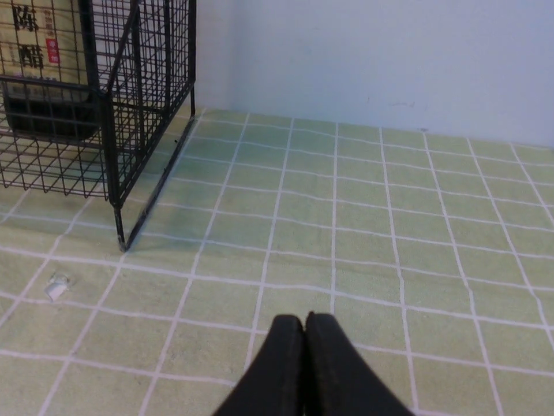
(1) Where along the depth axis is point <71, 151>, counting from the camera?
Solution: Approximately 0.477m.
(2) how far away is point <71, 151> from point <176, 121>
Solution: Approximately 0.112m.
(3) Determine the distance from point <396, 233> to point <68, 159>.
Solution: Approximately 0.285m.
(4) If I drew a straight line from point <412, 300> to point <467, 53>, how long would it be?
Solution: Approximately 0.289m.
